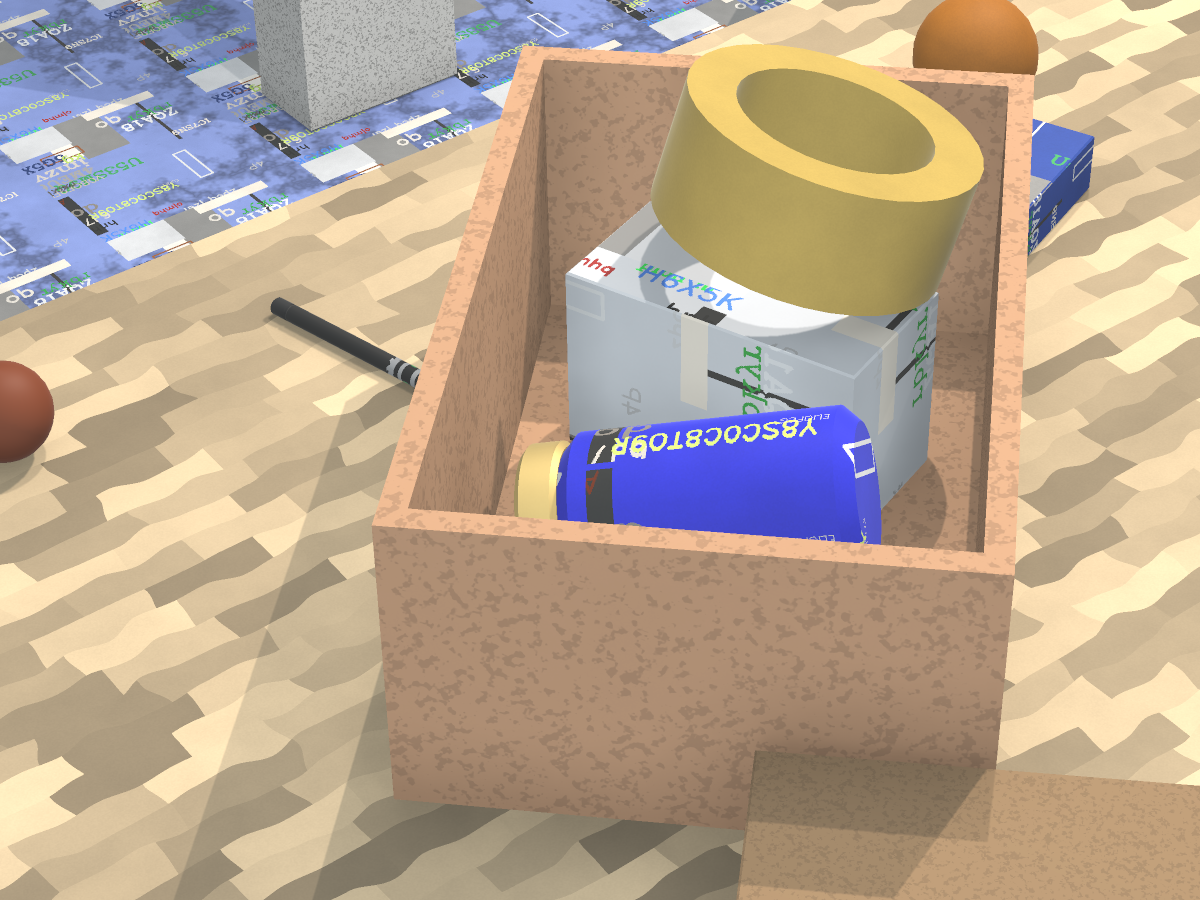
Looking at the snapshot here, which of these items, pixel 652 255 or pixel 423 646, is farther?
pixel 652 255

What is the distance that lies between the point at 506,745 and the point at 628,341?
0.191 meters

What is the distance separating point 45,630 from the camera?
105.0 cm

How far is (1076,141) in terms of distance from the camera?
1.251 meters

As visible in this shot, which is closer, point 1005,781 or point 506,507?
point 1005,781

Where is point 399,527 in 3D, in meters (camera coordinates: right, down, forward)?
(-0.063, 0.024, 0.904)

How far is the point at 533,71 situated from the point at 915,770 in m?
0.344

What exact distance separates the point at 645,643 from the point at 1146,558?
244 millimetres

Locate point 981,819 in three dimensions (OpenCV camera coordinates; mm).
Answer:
(120, 116, 905)

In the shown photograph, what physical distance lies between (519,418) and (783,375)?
13.6cm

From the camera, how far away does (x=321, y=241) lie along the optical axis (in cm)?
124.7

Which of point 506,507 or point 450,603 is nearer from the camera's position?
point 450,603

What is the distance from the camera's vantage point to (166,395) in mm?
1161

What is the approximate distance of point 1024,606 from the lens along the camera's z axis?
105.2 cm

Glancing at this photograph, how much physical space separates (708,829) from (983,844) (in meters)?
0.108

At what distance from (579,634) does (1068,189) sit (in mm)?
423

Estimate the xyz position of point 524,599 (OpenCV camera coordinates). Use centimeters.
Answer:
(-2.4, 4.7, 91.5)

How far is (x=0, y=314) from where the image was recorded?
2.437 meters

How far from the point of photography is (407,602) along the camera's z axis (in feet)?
3.028

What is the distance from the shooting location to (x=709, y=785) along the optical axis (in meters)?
0.954

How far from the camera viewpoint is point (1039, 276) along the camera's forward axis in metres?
1.219
